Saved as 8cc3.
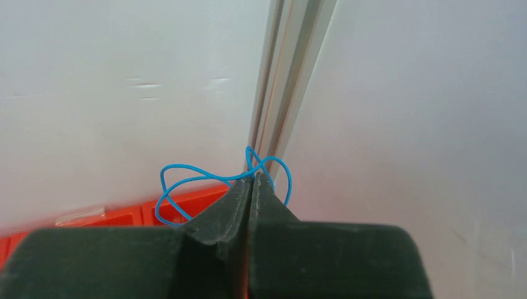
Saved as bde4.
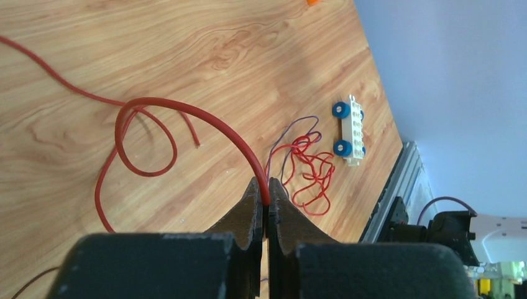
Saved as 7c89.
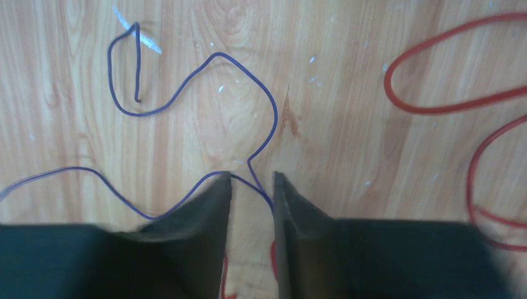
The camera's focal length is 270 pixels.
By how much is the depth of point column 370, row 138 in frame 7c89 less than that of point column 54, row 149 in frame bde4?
2.8 centimeters
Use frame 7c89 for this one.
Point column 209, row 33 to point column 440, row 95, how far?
13.5 centimeters
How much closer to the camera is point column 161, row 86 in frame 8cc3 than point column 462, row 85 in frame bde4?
40.1 centimeters
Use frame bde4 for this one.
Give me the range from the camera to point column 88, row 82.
20.6 centimeters
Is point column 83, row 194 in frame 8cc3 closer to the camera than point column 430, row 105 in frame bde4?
yes
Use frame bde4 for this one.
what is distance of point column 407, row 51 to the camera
62.6 centimeters
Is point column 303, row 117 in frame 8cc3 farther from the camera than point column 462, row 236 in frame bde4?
no
